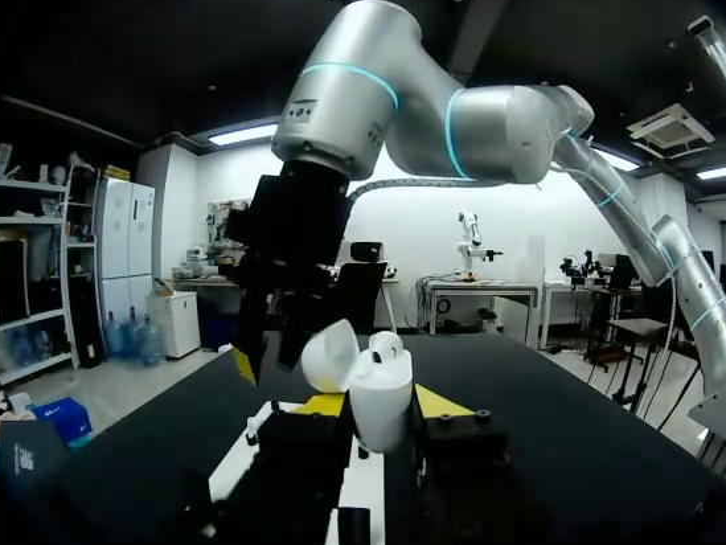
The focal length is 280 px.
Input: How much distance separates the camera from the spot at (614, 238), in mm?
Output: approx. 2826 mm
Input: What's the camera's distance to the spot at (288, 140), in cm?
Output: approx. 19.3 cm
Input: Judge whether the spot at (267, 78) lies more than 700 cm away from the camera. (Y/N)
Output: N
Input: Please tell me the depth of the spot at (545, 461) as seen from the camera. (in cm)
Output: approx. 19.3 cm
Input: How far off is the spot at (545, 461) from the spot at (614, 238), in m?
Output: approx. 4.411 m
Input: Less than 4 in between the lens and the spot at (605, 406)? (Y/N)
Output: N
